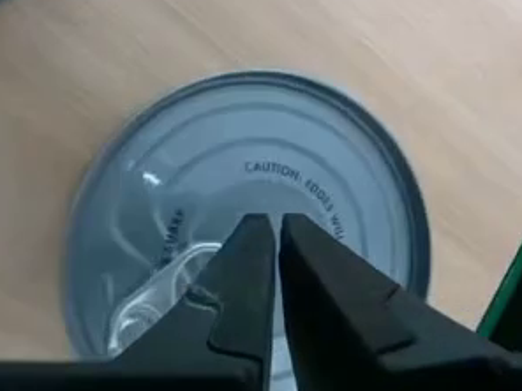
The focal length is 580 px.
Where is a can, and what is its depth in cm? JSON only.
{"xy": [256, 143], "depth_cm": 15.4}
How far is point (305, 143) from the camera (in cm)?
15.7
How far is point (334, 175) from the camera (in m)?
0.159
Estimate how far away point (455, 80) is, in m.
0.180
